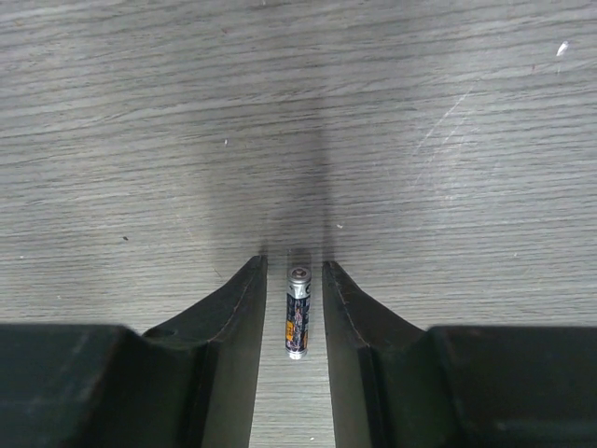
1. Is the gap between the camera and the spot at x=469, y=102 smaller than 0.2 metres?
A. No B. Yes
B
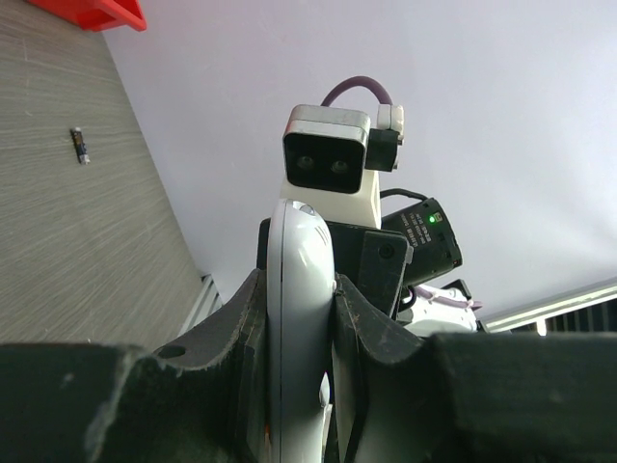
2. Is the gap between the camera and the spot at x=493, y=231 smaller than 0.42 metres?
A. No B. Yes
A
